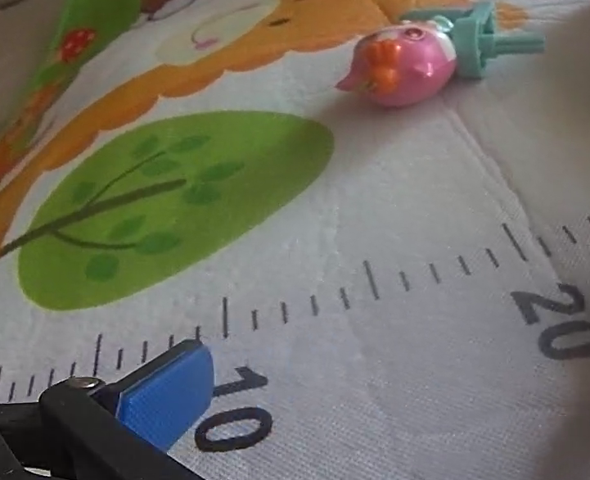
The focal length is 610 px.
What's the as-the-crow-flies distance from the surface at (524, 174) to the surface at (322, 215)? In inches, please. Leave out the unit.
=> 3.2
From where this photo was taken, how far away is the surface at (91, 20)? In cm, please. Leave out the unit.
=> 70.8
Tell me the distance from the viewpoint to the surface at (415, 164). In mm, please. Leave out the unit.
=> 246
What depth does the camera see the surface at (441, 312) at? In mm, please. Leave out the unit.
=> 184
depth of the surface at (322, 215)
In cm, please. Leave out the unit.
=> 23.7
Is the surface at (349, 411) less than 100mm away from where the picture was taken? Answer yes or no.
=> no
